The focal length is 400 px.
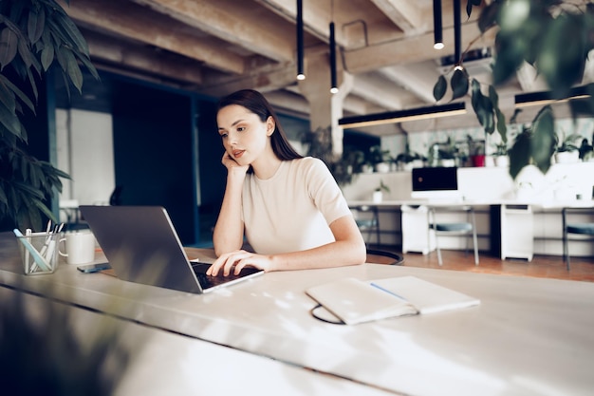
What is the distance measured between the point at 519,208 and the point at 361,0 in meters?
3.54

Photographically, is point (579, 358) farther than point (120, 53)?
No

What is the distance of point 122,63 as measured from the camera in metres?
6.25

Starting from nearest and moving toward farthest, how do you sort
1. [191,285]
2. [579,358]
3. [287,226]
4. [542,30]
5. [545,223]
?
[542,30]
[579,358]
[191,285]
[287,226]
[545,223]

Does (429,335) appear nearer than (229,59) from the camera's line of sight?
Yes

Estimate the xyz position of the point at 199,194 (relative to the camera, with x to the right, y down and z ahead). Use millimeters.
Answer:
(-2264, -88, 9328)

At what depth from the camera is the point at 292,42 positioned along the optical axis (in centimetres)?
627

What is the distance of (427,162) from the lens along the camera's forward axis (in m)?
7.07

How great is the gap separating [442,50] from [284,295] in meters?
5.65

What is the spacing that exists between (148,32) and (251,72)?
6.83 ft

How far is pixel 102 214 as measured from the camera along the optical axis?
0.98 metres

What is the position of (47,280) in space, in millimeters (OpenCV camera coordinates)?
(-675, 224, 1086)

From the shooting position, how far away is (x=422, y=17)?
5496 mm

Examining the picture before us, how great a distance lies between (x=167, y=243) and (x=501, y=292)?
713mm

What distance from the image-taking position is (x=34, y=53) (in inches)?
60.4

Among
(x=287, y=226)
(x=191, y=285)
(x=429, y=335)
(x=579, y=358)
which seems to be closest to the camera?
(x=579, y=358)

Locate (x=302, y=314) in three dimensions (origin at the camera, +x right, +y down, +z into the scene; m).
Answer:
(0.01, 0.22, 0.74)

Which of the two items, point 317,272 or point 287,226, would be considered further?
point 287,226

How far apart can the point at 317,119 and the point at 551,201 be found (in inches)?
141

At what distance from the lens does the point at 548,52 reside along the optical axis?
0.42 metres

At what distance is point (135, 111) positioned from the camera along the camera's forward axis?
8023 mm

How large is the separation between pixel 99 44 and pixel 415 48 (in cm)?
460

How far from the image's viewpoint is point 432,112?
5.86m
